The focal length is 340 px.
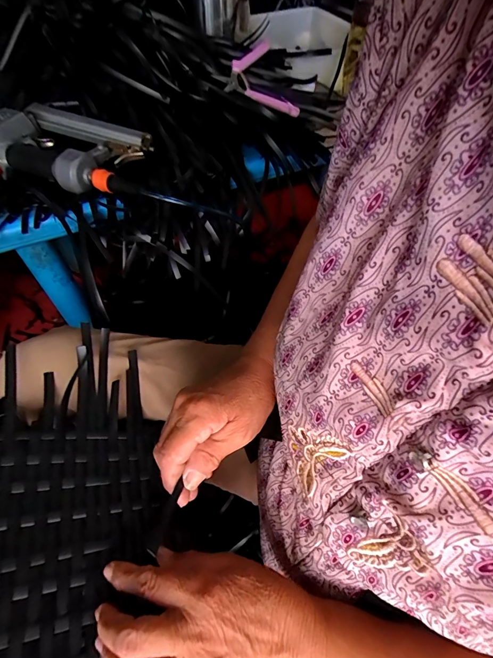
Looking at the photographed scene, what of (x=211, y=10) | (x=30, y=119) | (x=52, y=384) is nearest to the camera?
(x=52, y=384)

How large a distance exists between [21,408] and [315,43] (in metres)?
1.013

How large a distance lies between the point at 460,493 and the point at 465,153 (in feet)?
0.497

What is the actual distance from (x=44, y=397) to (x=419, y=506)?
1.102 ft

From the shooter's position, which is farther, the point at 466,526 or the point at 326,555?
the point at 326,555

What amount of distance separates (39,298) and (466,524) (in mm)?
1197

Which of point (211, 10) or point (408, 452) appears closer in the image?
point (408, 452)

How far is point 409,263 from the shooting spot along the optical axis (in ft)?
0.561

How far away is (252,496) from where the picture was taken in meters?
0.418

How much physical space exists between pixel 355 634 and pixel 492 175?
28.1cm

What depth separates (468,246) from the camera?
0.146 m

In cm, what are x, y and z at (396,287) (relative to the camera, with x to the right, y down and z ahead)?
(7.7, -2.0, 17.9)

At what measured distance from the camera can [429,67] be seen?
169 mm

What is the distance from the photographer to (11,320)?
105.4 centimetres

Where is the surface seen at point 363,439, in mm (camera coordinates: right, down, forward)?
(68, 66, 192)

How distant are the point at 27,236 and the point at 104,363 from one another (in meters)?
0.288

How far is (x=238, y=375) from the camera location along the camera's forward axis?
0.966 ft

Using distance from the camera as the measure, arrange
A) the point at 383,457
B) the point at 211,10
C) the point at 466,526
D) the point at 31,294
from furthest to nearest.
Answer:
the point at 31,294 > the point at 211,10 > the point at 383,457 > the point at 466,526

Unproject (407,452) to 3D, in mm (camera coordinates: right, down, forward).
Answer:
(83, 65, 170)

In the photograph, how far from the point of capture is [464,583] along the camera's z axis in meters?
0.150

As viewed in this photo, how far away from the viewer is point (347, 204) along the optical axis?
0.213 m

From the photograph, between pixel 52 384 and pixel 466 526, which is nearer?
pixel 466 526

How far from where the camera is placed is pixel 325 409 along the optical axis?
20.7 centimetres
